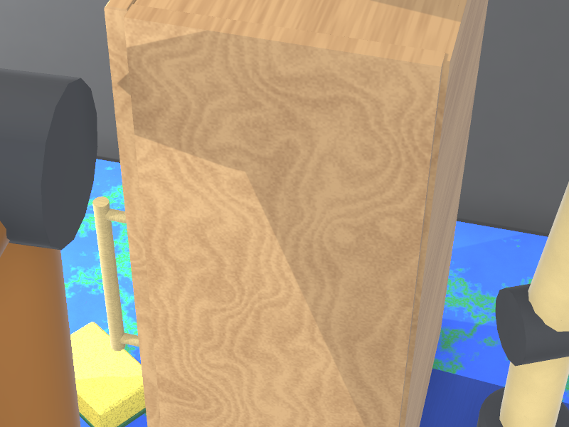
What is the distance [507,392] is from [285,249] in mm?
346

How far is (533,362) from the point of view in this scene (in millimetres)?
933

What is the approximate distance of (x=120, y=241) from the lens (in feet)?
4.08

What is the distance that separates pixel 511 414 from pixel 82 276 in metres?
0.45

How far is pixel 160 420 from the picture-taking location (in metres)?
0.90

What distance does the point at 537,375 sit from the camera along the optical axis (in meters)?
0.96

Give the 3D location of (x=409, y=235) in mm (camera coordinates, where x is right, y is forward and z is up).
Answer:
(73, 705, -13)

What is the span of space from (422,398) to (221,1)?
484 millimetres

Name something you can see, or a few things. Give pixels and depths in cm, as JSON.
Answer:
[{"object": "sponge", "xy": [106, 380], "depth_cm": 105.8}]

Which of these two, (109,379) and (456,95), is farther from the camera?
(109,379)

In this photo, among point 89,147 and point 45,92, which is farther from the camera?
point 89,147

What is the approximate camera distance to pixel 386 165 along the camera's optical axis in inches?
26.58

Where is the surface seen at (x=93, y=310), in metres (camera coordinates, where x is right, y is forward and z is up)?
(-0.186, 1.171, -0.095)

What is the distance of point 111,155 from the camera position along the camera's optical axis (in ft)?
4.47

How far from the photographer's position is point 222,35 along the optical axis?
0.65m

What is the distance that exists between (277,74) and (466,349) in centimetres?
55.6

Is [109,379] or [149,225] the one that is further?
[109,379]

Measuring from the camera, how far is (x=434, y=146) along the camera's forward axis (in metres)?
0.67
